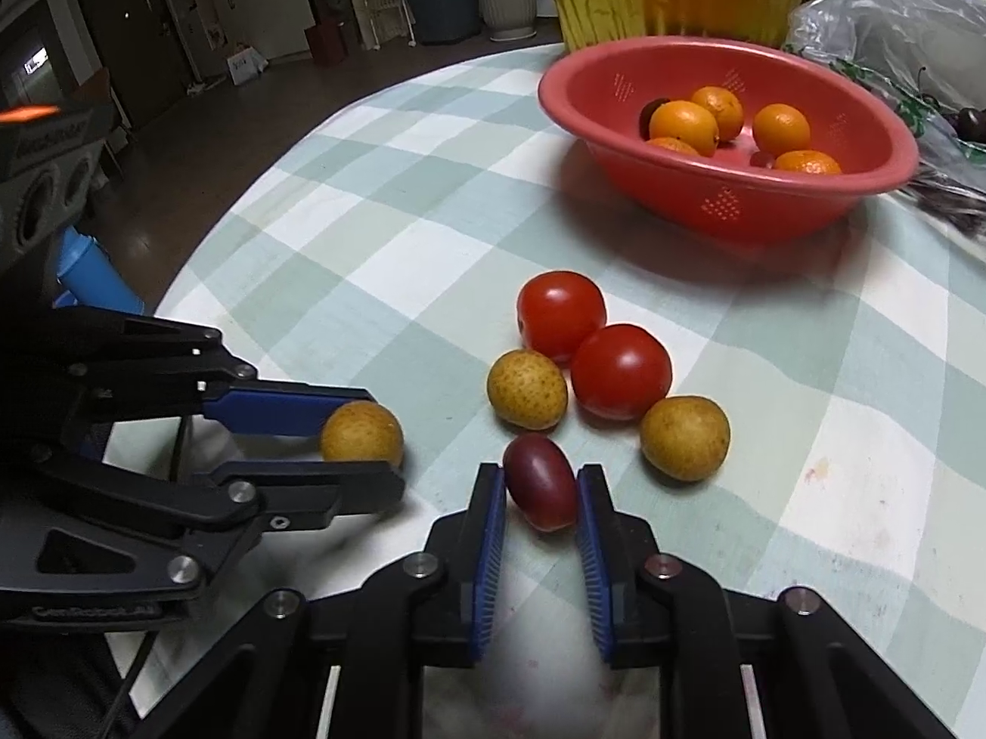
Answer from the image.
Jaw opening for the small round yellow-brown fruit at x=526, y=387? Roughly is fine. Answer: 3cm
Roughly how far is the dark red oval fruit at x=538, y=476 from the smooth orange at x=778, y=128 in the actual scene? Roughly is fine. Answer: 23cm
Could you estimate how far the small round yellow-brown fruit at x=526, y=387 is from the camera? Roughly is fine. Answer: 14cm
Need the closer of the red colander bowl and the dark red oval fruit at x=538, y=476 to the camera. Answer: The dark red oval fruit
